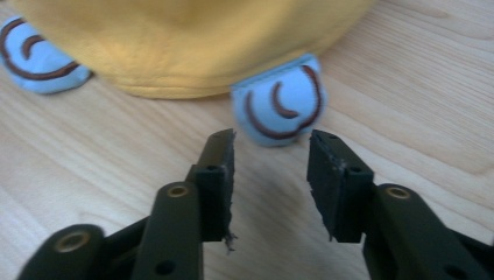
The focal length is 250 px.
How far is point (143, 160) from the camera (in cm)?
12.1
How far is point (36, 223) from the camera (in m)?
0.108
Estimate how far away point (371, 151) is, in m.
0.129
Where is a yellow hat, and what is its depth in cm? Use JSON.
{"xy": [174, 49], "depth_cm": 11.2}
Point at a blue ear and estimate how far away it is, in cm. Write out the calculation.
Position in the image: (280, 97)
Edges: (239, 122), (322, 88)
Size in the image = sqrt((322 - 239)^2 + (122 - 88)^2) = 90 px
Actual size ≈ 4.0 cm
Distance from the camera = focal length * actual size / size in the image = 250 * 4.0 / 90 = 11.1 cm
